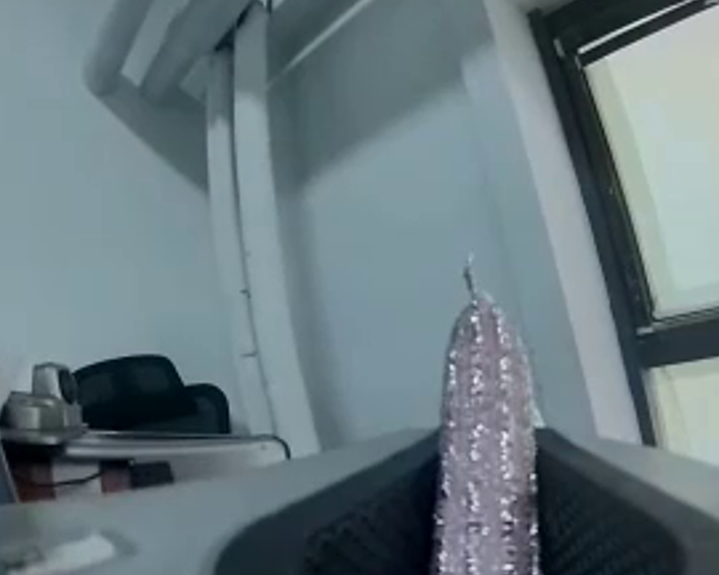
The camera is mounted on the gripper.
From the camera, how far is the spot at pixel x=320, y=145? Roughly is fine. approx. 111 cm
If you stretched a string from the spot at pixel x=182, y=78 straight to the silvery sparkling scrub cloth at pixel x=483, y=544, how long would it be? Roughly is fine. approx. 147 cm
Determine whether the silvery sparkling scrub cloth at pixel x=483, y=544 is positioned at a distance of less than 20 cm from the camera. yes
